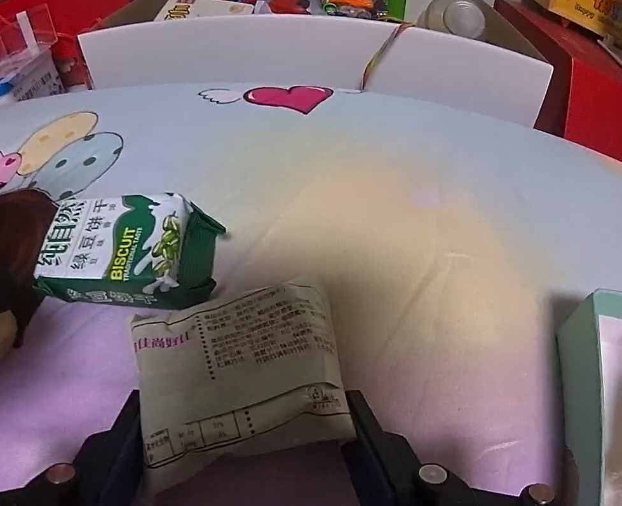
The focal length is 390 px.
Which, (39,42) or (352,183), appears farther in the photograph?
(39,42)

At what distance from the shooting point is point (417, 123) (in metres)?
0.234

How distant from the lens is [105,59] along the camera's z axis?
28.9cm

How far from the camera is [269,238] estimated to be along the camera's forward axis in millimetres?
164

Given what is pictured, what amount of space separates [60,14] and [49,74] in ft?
0.273

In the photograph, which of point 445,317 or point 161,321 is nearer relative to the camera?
point 161,321

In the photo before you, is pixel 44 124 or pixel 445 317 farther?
pixel 44 124

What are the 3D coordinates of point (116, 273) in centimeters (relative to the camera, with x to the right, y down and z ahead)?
(-6.7, 0.6, 12.4)

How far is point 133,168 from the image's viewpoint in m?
0.192

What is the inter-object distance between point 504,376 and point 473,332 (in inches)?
0.84

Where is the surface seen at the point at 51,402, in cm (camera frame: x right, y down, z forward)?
(-9.2, 5.3, 11.1)

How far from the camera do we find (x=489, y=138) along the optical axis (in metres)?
0.233

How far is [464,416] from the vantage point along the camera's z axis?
0.120 m

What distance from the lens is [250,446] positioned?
88 millimetres

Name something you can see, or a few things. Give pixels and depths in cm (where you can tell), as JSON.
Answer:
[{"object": "mint tray", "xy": [581, 349]}, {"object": "pale green snack pouch", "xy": [238, 375], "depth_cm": 10.1}]

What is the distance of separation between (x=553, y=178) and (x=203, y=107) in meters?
0.227

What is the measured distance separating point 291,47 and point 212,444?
28.0 cm

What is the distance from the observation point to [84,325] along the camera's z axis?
13.4 cm
